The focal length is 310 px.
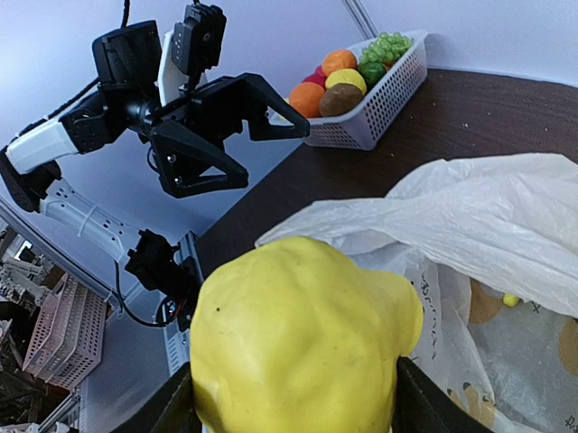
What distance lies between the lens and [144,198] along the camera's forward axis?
67.5 centimetres

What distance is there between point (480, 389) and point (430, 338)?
0.076m

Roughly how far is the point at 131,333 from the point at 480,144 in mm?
795

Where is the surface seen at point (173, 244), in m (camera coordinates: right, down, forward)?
(-0.309, 0.076, 0.752)

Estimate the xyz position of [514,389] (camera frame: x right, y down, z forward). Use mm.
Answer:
(193, 153, 188)

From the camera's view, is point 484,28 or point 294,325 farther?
point 484,28

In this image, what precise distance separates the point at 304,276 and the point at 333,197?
451 mm

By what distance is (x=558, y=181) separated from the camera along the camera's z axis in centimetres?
16.5

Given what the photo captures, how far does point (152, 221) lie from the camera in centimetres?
70.5

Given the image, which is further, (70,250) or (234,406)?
(70,250)

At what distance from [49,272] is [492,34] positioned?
1624mm

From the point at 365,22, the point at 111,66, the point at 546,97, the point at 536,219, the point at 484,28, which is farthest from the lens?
the point at 365,22

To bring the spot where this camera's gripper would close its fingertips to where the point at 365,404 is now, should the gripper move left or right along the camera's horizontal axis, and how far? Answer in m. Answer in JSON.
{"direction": "right", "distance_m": 0.017}

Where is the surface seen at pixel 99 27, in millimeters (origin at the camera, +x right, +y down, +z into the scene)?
(-415, -402, 480)

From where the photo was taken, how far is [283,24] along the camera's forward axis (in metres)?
0.650

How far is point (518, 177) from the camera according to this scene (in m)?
0.174

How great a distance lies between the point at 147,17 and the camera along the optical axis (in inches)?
20.29

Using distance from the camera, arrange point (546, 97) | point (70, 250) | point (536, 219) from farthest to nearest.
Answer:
point (70, 250)
point (546, 97)
point (536, 219)

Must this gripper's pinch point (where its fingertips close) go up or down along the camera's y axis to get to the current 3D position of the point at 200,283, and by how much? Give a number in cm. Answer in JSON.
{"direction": "down", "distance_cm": 8.1}

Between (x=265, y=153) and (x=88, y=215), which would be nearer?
(x=88, y=215)

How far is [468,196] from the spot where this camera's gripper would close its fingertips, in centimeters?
16.2

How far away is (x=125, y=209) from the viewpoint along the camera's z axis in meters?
0.664

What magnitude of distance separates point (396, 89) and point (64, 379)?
3.423 feet

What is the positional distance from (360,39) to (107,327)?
1.068 m

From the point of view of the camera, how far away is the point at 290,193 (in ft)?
1.997

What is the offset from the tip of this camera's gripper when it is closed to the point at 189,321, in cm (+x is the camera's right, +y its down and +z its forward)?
(-18.7, 13.7, 41.2)

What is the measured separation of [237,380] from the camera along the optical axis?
0.216 ft
